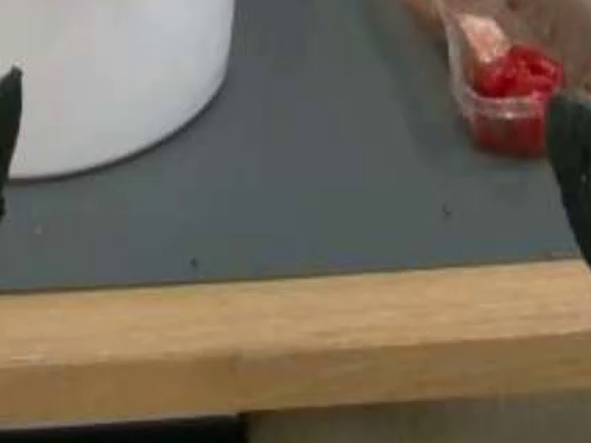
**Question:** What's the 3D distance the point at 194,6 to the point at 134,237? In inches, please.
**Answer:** 4

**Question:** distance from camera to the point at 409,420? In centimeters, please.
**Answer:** 130

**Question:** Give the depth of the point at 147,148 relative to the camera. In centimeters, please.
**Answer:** 34

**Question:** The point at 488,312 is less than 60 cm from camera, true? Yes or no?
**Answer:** Yes.

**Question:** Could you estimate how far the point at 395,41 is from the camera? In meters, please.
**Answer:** 0.42

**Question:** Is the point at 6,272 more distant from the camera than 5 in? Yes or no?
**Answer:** Yes.

